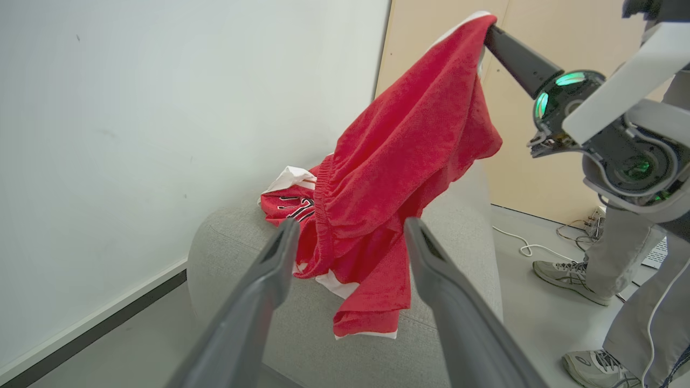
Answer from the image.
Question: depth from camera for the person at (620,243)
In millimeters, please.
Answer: 772

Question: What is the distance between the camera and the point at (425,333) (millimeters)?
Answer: 350

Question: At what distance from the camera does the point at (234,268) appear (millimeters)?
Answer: 435

